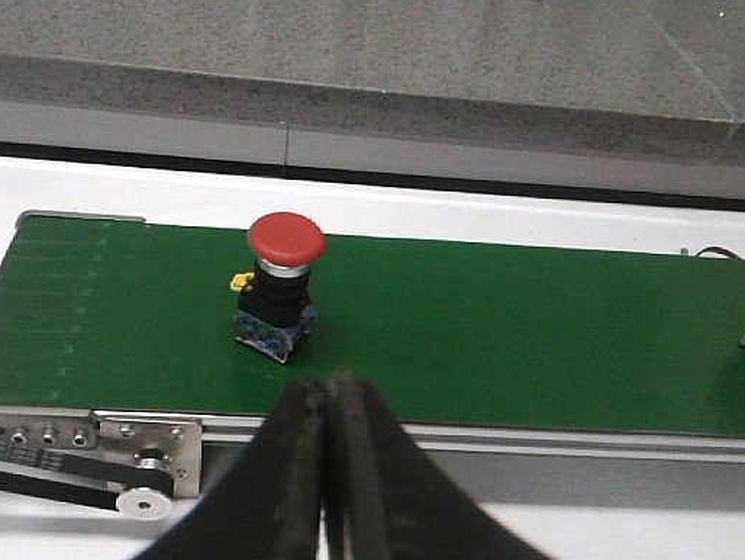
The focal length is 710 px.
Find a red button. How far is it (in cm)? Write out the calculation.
Position in the image: (286, 238)
Opposite edges: (250, 239), (325, 239)
Size in the image = 325 - 250 = 75 px
Real size ~ 3.7 cm
Distance from the camera = focal length * real size / size in the image = 710 * 3.7 / 75 = 35.0 cm
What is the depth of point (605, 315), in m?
0.43
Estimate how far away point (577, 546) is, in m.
0.40
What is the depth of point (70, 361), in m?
0.37
